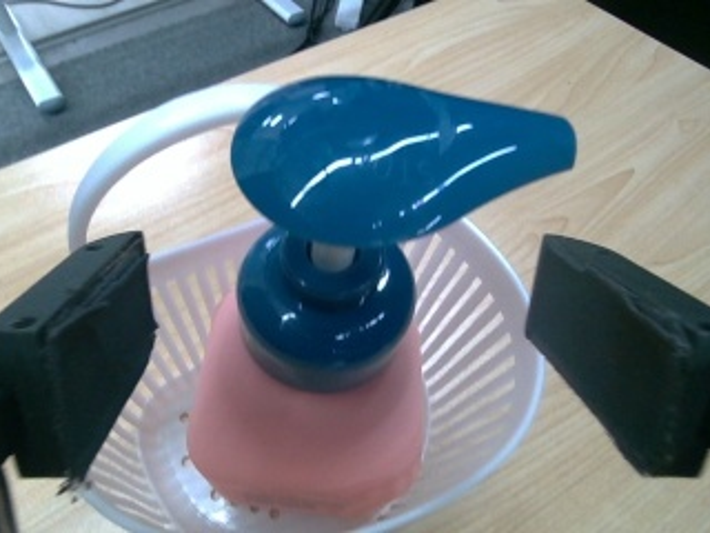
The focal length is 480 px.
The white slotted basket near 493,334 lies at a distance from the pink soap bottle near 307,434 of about 7.4 centimeters.
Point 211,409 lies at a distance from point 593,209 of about 26.5 centimeters.
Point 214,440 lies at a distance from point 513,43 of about 38.7 centimeters.
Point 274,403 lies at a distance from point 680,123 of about 37.3 centimeters.
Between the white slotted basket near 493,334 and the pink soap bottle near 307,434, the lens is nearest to the pink soap bottle.
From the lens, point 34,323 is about 6.4 centimeters away.
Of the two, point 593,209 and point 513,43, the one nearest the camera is point 593,209.
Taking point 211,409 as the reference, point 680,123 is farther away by 23.7 centimeters.
